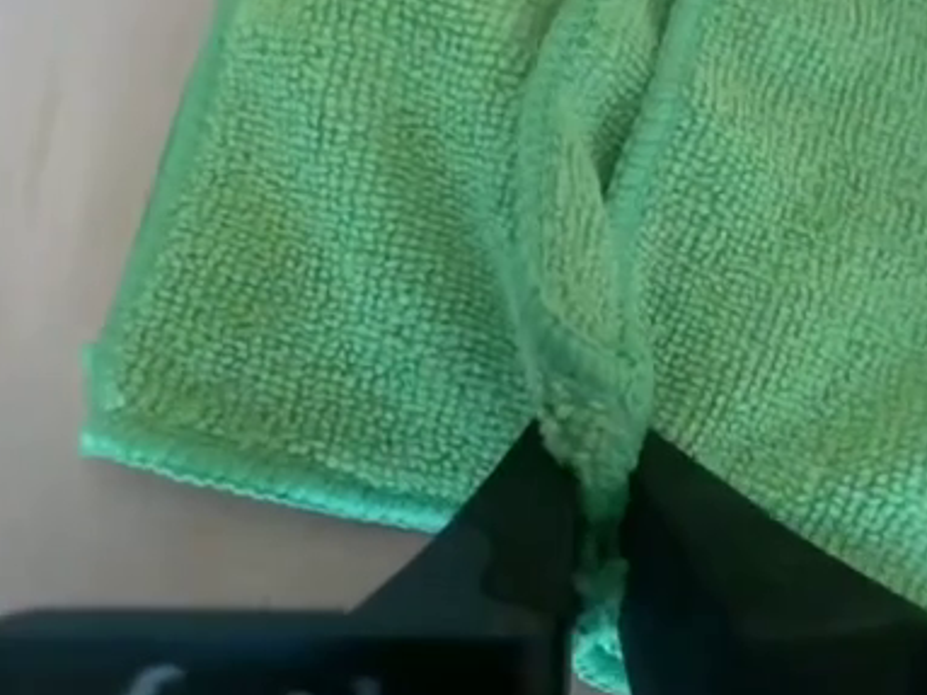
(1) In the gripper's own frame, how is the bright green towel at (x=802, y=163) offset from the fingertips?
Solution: Right: 38mm / up: 38mm / forward: 29mm.
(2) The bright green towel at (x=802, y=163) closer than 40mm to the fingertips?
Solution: Nope.
